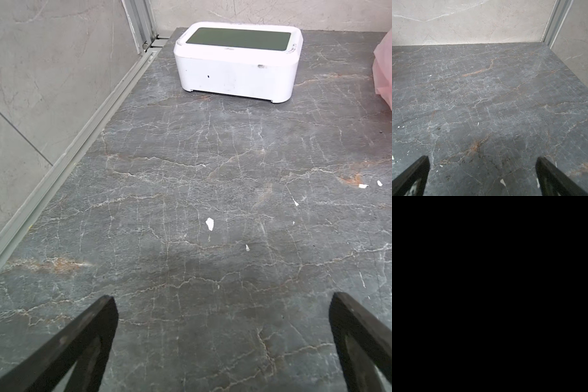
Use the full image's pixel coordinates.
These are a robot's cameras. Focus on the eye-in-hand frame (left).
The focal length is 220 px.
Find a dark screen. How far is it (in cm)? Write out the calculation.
Position in the image: (238, 39)
Edges: (192, 34), (288, 42)
Size in the image = √((288 - 192)² + (42 - 34)²) = 96 px
Physical size ≈ 11.2 cm
Depth = focal length · physical size / size in the image = 220 · 11.2 / 96 = 25.7 cm
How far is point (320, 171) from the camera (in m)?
0.20
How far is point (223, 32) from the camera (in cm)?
26.0
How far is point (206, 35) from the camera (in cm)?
25.8
